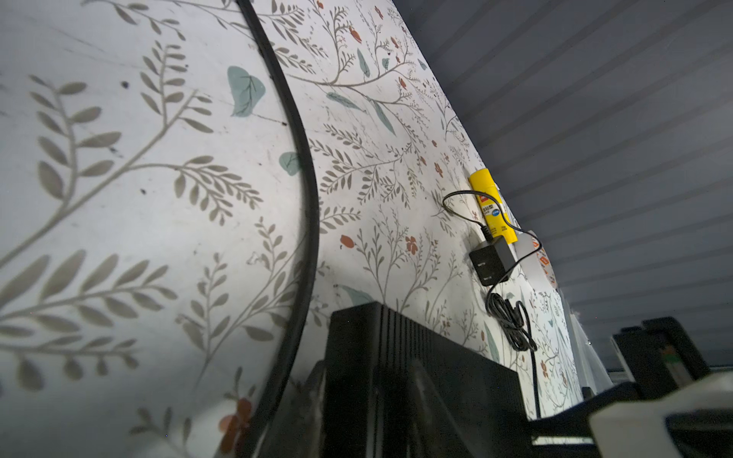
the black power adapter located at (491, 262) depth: 9.7 inches.
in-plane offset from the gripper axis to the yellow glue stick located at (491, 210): 6.5 inches right / 1.6 inches down.
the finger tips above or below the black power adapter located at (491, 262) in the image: Below.
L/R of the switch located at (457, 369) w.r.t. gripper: Right.
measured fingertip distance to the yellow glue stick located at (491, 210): 11.6 inches.
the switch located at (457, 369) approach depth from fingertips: 0.9 inches.
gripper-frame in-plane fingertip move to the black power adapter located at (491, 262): 4.8 inches right / 2.0 inches down.
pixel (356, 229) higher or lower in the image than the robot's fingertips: Higher.
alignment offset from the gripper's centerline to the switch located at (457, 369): 1.8 inches right / 1.1 inches down.
